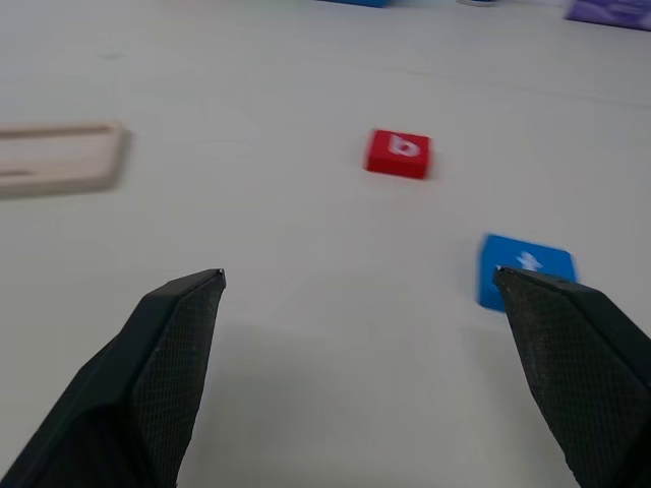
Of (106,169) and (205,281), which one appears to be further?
(106,169)

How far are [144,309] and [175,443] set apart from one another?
0.024m

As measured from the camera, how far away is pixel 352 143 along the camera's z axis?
0.684ft

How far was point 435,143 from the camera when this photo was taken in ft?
0.703

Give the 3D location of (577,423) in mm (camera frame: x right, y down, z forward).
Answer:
(45, 32, 70)

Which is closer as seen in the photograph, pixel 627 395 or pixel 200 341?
pixel 627 395

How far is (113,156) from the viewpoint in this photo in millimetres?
187

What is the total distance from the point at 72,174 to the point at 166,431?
0.149 m

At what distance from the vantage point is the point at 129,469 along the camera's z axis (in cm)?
6.1

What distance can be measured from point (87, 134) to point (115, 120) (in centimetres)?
1.8

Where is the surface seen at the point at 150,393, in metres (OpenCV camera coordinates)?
(-0.026, 0.023, 0.061)

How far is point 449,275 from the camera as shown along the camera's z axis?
0.146m

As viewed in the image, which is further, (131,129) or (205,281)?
(131,129)

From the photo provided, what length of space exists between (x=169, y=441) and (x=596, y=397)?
71 millimetres

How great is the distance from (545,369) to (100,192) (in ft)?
0.572

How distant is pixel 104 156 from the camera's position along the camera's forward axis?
18.6cm

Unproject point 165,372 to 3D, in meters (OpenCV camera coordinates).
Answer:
(-0.025, 0.021, 0.066)

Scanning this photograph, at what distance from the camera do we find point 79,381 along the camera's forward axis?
0.195 ft

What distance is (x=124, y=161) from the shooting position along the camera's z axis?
18.7 centimetres

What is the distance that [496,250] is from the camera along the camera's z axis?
14.1cm

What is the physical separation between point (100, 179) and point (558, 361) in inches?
7.07

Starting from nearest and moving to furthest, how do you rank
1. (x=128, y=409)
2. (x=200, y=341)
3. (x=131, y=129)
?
(x=128, y=409), (x=200, y=341), (x=131, y=129)

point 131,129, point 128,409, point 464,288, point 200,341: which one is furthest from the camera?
point 131,129
